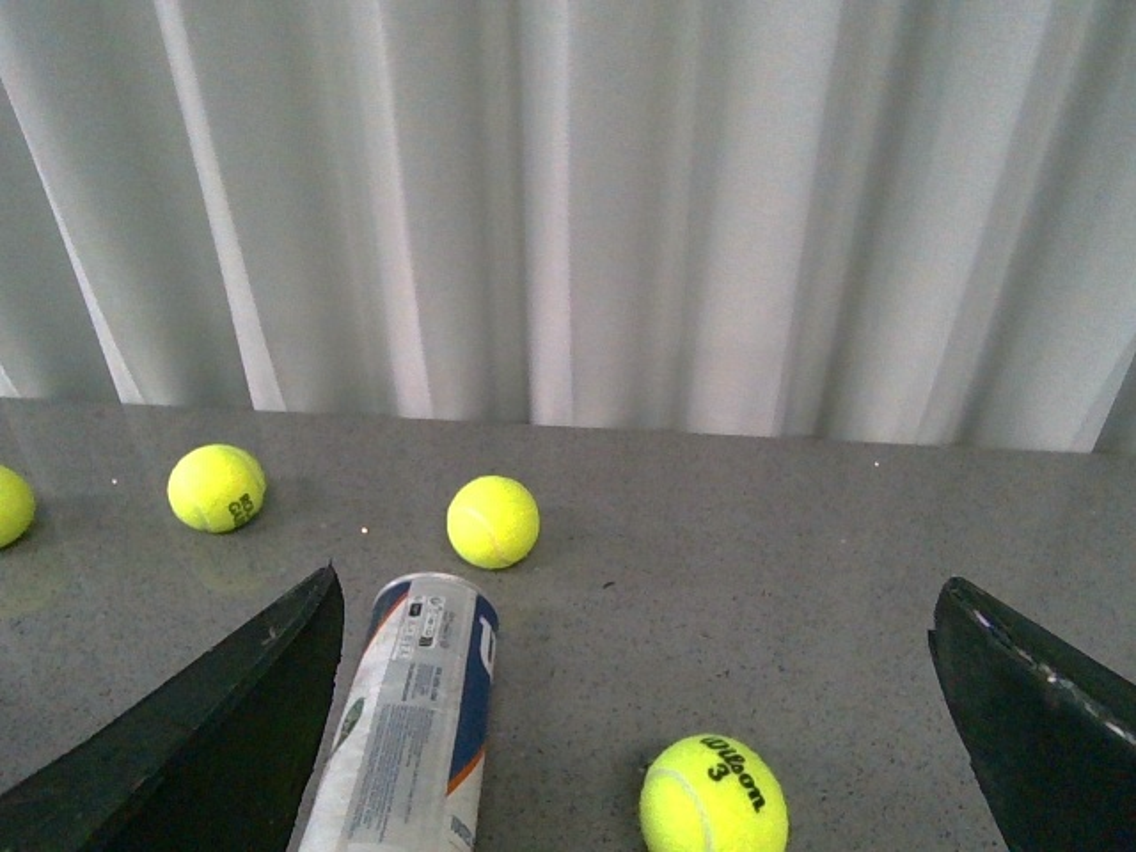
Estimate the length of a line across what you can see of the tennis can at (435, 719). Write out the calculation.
True size ≈ 7.3 cm
Endpoints: (343, 708), (488, 726)
Size in the image = sqrt((488 - 343)^2 + (726 - 708)^2) = 146 px
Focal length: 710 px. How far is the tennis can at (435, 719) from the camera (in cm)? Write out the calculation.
Distance = focal length * true size / size in the image = 710 * 7.3 / 146 = 35.5 cm
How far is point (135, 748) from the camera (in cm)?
6.6
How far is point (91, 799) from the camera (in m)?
0.060
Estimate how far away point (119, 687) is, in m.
0.433
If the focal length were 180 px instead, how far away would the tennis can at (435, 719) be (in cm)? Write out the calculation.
Distance = focal length * true size / size in the image = 180 * 7.3 / 146 = 9.0 cm
